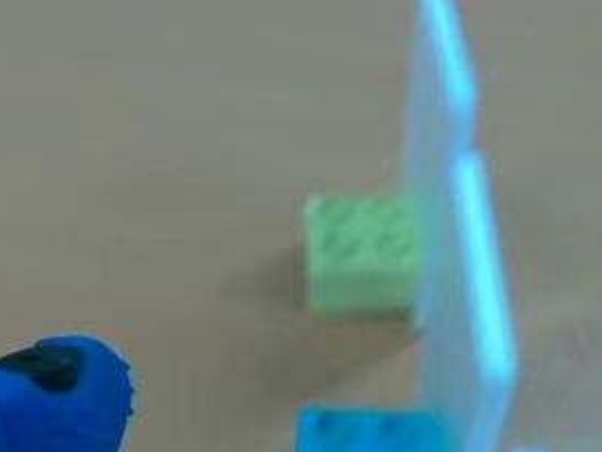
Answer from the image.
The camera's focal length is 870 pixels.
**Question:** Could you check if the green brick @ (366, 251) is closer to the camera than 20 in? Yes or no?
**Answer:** Yes.

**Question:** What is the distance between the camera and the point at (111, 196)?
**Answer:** 318 mm.

